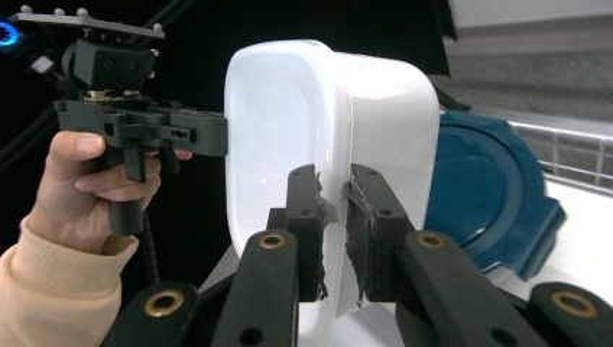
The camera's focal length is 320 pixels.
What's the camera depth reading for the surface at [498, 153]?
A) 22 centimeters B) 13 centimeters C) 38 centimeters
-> A
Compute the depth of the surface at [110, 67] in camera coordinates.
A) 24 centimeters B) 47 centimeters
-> A
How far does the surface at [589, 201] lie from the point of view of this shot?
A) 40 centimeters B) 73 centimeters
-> A
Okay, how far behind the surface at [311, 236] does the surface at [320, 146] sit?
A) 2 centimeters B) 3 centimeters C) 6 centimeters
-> B
